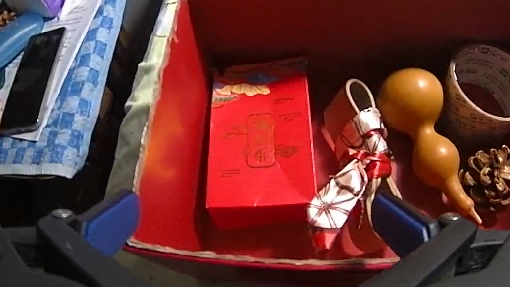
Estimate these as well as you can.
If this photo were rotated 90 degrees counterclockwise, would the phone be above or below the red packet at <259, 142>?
below
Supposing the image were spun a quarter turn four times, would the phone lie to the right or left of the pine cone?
left
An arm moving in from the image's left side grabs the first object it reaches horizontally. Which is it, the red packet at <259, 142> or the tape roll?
the red packet
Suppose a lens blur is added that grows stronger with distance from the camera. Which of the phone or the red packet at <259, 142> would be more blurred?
the phone
